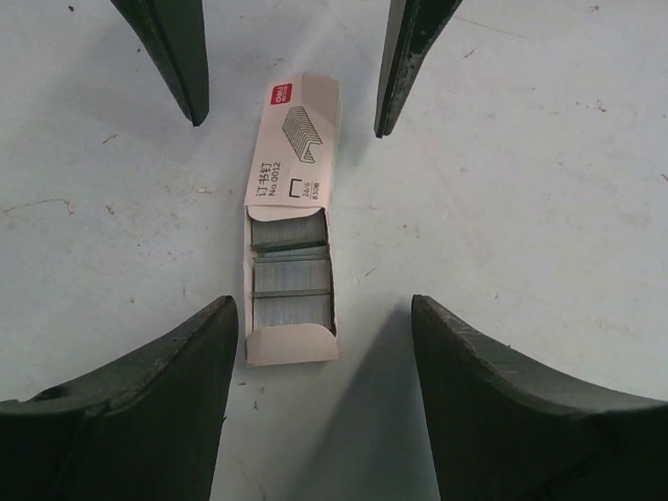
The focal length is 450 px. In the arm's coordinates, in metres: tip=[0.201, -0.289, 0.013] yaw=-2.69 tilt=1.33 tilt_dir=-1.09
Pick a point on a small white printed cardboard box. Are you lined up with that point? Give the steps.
Small white printed cardboard box: pixel (291, 171)
Spot straight below the gripper: (324, 305)
Offset right in the image ≈ -0.011 m
Offset up in the image ≈ 0.044 m
Image right, in the arm's axes = (cos(yaw), sin(yaw)) = (cos(-2.69), sin(-2.69)) = (-0.900, -0.436)
Image up, in the arm's axes = (-sin(yaw), cos(yaw)) = (0.436, -0.900)
Move = offset right · image right + offset up · image up = -0.011 · (-0.900, -0.436) + 0.044 · (0.436, -0.900) = (0.029, -0.035) m
Target = tip + move = (0.201, -0.289) + (0.029, -0.035) = (0.230, -0.324) m
Length of the move = √(0.029² + (-0.035)²) = 0.045 m
Lined up (within 0.02 m)? 0.045 ≥ 0.02, so no
